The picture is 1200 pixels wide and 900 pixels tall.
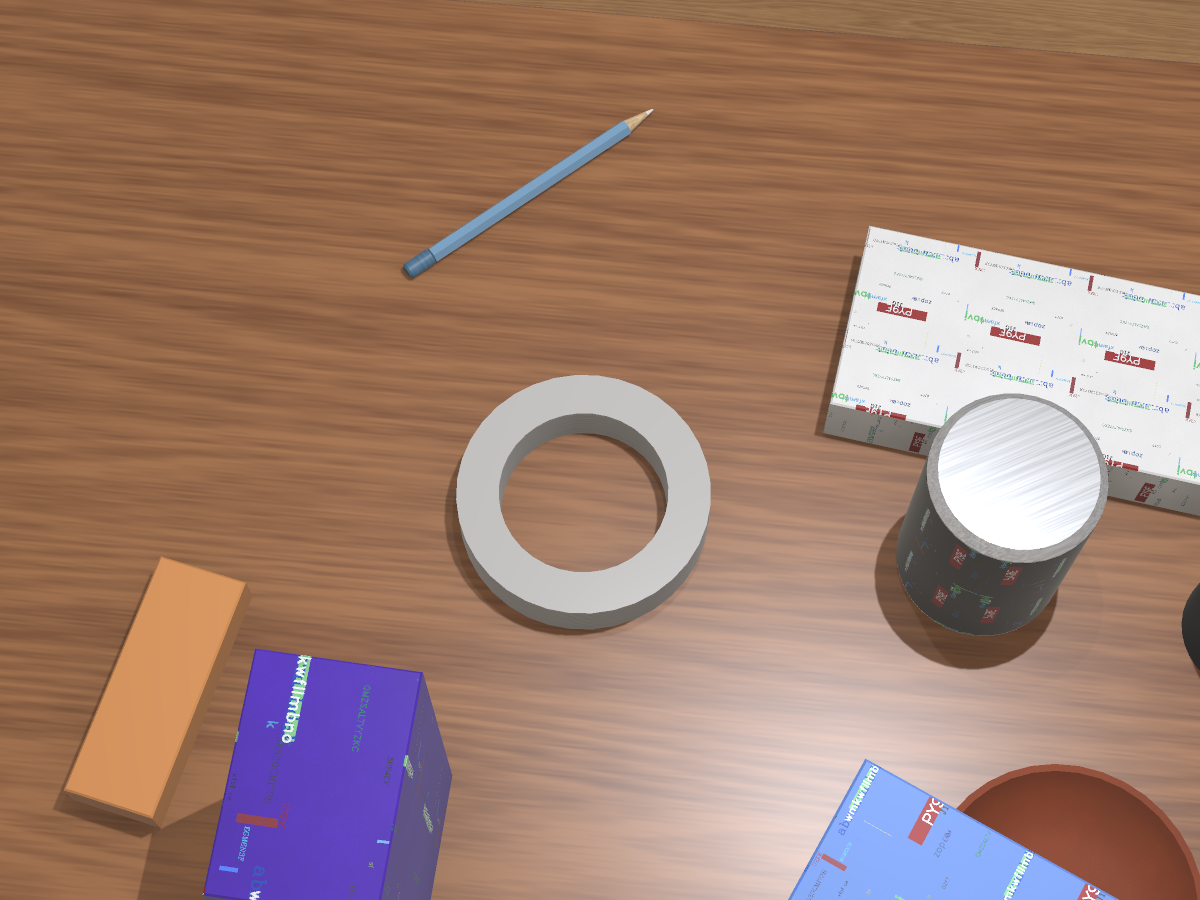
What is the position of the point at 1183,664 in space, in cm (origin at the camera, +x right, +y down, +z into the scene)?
(26.0, 9.5, 97.4)

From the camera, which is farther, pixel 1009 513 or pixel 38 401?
pixel 38 401

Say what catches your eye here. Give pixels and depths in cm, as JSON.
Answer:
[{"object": "pencil", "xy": [521, 196], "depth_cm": 105.3}]

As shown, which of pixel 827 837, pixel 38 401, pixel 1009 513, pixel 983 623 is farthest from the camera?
pixel 38 401

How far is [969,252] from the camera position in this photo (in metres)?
1.010

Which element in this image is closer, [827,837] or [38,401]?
[827,837]

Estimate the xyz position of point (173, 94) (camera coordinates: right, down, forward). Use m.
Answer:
(-0.211, -0.176, 1.084)

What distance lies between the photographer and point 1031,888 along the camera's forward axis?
0.633 m

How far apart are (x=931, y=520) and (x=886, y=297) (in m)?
0.141

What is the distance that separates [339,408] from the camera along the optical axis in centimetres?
102.1

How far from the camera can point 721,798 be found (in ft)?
3.126

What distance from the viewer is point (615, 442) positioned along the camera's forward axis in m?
1.014

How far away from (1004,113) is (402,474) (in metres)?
0.347

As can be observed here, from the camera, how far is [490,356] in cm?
103.1

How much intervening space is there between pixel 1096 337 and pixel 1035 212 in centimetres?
9.2

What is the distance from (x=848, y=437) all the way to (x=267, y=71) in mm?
343

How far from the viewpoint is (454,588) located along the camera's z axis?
988 mm

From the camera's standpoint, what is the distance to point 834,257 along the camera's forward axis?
3.443ft
